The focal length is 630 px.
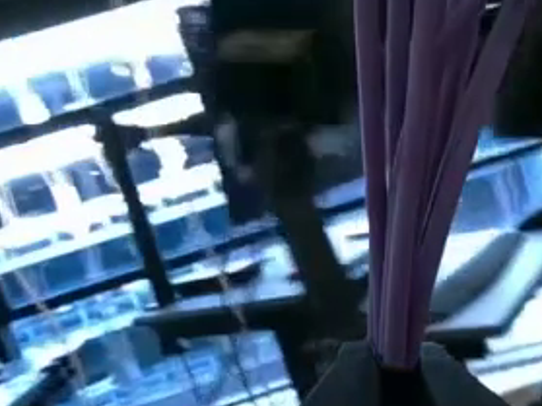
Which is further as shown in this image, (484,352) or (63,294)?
(63,294)

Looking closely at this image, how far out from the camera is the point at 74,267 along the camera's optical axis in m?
3.201

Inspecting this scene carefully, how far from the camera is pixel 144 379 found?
3.165 m

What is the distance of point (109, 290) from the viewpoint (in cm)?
319.6

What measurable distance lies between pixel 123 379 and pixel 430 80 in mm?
3297

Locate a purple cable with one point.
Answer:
[410,138]

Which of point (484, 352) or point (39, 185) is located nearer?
point (484, 352)

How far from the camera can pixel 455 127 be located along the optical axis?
93mm

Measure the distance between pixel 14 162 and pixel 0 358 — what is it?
0.971 metres

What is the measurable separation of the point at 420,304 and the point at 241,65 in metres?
0.195

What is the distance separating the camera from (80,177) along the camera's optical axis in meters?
3.179

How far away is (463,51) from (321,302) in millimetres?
533

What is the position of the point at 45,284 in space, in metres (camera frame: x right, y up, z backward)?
(-1.110, -0.412, -3.201)

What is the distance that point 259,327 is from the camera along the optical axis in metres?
1.093

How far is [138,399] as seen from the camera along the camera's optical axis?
124.54 inches

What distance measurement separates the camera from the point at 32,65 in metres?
3.151

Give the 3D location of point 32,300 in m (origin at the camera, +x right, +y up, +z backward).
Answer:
(-1.178, -0.489, -3.198)

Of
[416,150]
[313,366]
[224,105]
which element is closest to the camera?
[416,150]
